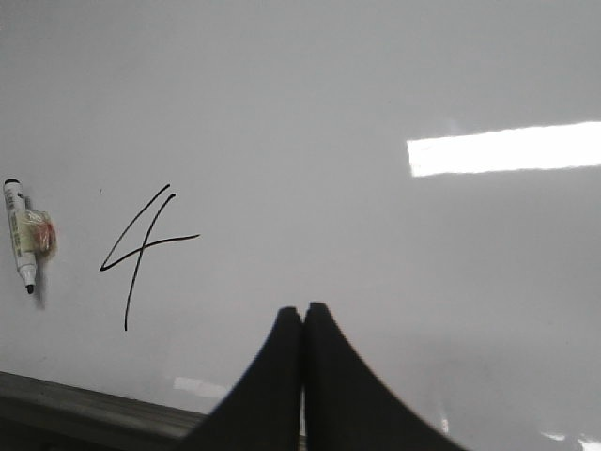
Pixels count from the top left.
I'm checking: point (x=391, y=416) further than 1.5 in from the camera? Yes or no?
yes
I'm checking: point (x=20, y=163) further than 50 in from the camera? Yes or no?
no
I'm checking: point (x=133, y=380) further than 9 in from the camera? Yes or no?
yes
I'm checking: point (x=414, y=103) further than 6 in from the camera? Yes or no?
yes
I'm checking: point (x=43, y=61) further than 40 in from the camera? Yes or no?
no
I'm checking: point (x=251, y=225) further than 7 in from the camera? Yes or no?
yes
